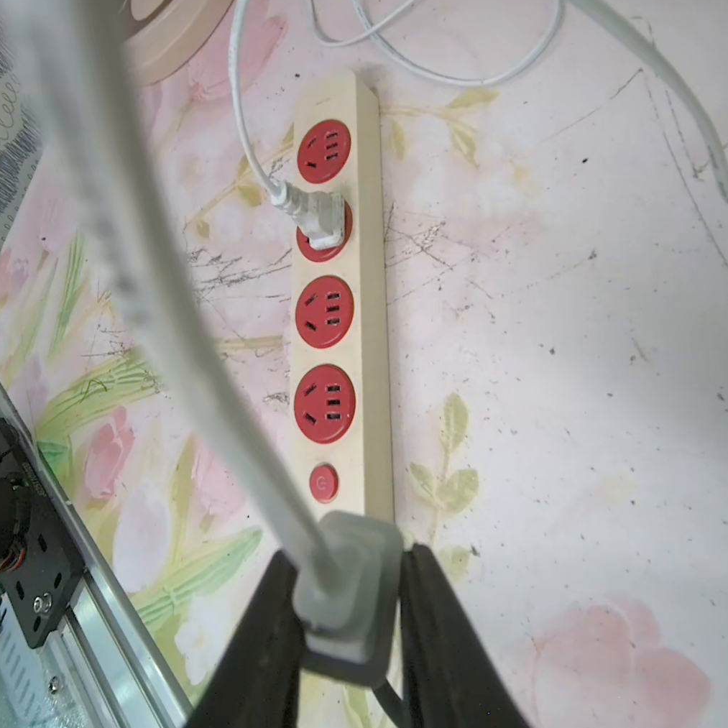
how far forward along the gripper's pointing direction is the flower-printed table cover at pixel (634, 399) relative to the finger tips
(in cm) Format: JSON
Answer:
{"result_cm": 10.1}
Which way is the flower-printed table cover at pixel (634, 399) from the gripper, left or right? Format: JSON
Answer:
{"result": "right"}
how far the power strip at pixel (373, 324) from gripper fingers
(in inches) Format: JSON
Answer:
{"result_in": 6.5}
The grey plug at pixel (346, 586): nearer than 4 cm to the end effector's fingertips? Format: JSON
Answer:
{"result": true}
